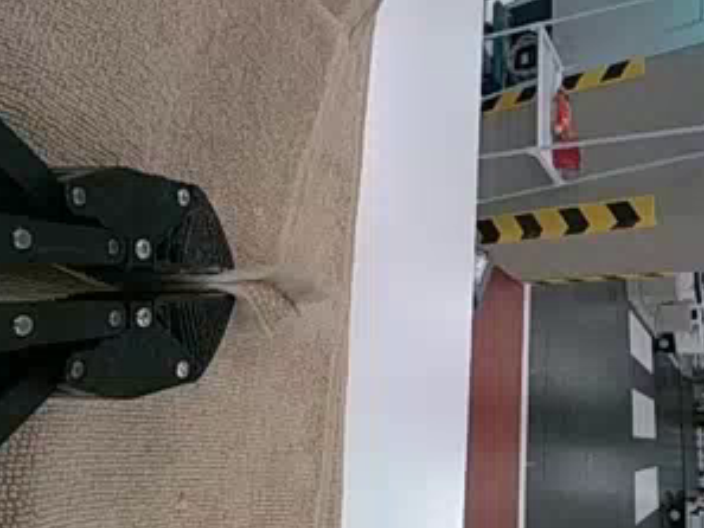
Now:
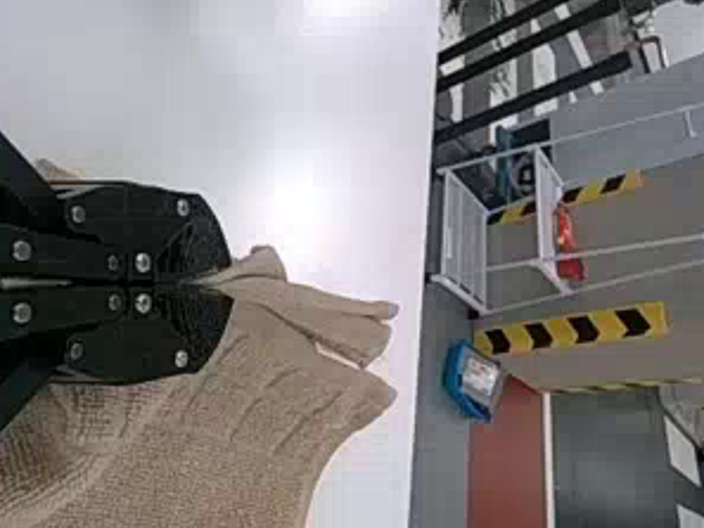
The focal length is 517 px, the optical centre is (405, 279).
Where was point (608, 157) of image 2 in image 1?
[612, 41]
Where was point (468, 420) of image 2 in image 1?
hidden
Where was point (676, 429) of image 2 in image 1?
[638, 322]
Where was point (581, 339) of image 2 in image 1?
[571, 231]
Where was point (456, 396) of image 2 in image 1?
hidden
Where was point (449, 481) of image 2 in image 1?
hidden
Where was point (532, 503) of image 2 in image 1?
[509, 384]
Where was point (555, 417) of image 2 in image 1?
[534, 308]
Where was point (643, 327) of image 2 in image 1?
[633, 220]
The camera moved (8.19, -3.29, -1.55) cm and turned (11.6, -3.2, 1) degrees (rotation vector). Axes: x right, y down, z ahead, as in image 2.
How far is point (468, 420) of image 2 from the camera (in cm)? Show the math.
In image 1: hidden, so can't triangulate
Depth by eye ≈ 221.0 cm
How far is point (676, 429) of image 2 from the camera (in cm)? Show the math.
In image 1: (638, 322)
Lens distortion: small
With the camera's turn undone = (638, 322) rotated by (-11.6, 3.2, -1) degrees = (685, 429)
Shift in x = 685 - 676 = 9 px, too small to triangulate
Depth by eye ≈ 631.2 cm
